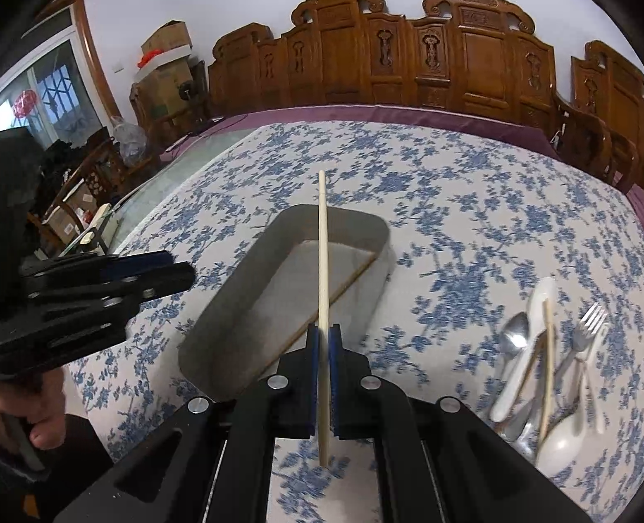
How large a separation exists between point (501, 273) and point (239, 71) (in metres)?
1.80

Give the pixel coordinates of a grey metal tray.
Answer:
[242,276]

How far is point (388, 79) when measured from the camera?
0.95 meters

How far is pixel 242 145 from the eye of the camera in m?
0.61

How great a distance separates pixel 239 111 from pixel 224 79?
30.1 cm

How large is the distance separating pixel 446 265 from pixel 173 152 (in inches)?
59.91

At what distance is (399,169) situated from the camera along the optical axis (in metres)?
0.39

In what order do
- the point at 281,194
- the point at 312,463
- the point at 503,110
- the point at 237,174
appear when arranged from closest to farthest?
the point at 312,463 < the point at 281,194 < the point at 237,174 < the point at 503,110

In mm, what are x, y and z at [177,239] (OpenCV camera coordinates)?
(-245, -38, 381)

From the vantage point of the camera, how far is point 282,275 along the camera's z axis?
10.94 inches

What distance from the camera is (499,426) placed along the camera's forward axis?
13.3cm

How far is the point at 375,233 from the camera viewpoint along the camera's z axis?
247mm

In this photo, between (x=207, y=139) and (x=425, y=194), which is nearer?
(x=425, y=194)

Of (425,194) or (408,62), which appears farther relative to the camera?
(408,62)

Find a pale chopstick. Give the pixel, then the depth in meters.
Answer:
(323, 256), 0.149 meters

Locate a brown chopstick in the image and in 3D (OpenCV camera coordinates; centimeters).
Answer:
(349,279), at (2.8, 1.9, 25.9)

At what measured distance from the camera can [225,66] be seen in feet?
4.21

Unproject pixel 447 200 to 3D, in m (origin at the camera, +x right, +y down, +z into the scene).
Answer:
(0.174, -0.085, 0.316)

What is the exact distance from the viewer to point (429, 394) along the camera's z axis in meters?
0.17

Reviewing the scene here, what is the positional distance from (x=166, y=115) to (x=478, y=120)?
1.85 metres
